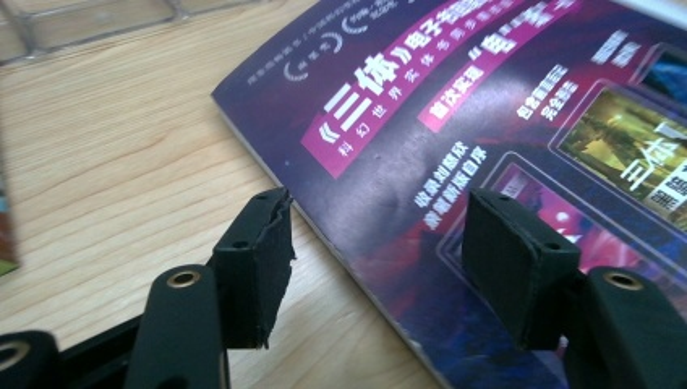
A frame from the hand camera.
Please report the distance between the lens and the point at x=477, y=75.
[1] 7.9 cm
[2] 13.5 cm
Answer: [2] 13.5 cm
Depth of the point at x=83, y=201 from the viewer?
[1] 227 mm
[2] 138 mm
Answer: [2] 138 mm
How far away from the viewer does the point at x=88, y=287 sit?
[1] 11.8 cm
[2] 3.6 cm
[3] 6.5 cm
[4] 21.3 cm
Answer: [1] 11.8 cm
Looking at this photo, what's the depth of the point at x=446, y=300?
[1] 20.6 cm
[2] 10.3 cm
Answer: [2] 10.3 cm
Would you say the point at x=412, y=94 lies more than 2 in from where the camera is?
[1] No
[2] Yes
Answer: [2] Yes
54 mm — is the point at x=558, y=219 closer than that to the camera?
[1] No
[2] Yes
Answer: [1] No
